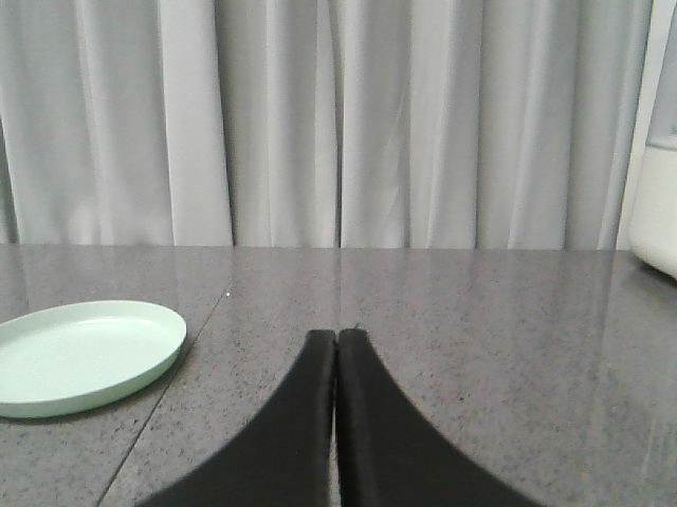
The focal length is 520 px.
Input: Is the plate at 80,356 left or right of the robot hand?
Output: left
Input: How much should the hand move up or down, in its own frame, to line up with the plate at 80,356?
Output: Down 19.0 cm
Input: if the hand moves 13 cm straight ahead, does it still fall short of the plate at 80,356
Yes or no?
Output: Yes
